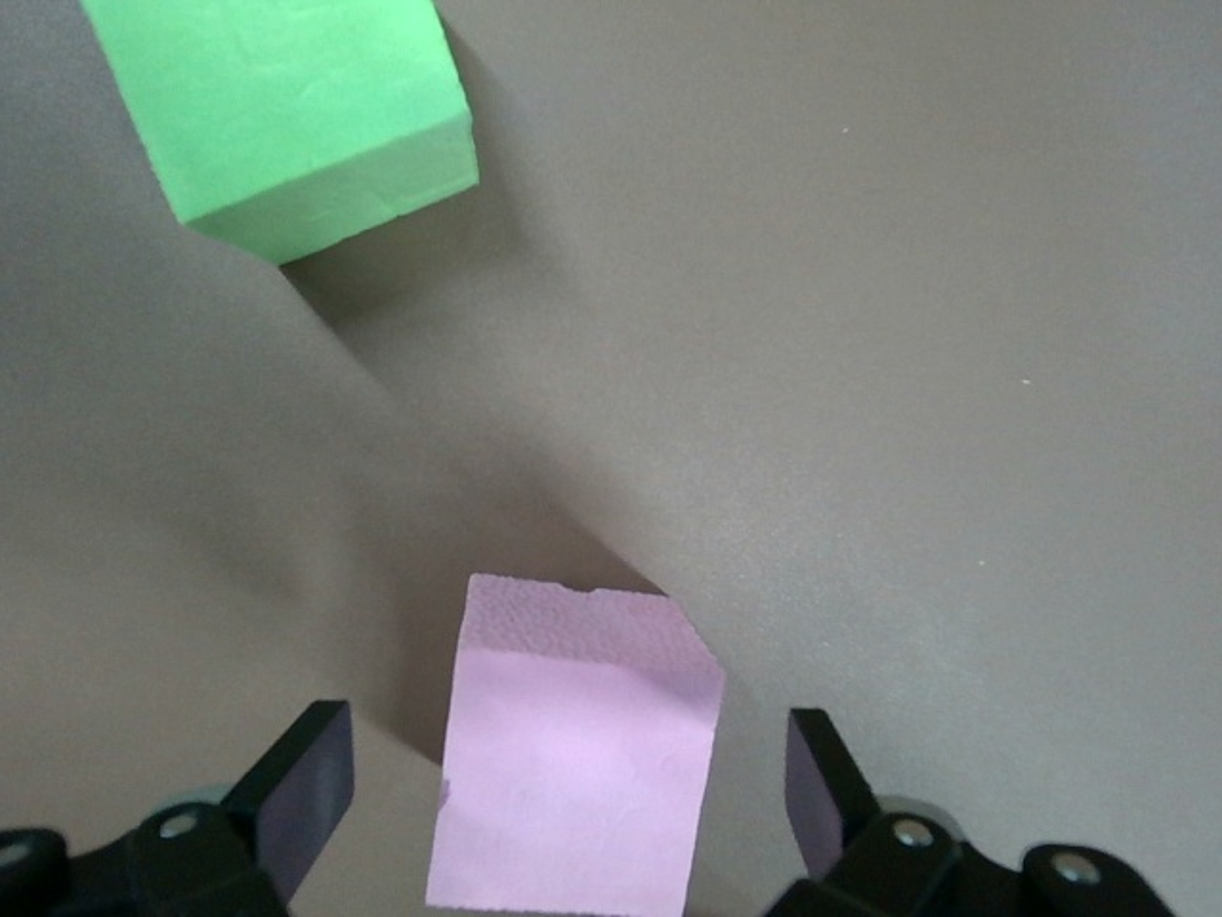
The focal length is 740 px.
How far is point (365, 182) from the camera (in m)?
0.16
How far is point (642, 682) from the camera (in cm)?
16.0
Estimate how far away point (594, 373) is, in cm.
21.1
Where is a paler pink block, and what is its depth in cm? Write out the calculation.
Position in the image: (587, 692)
Edges: (448, 738), (707, 771)
Size in the image = √((707 − 448)² + (771 − 738)²) = 261 px
Real size ≈ 5.8 cm
Distance = focal length × real size / size in the image = 740 × 5.8 / 261 = 16.4 cm
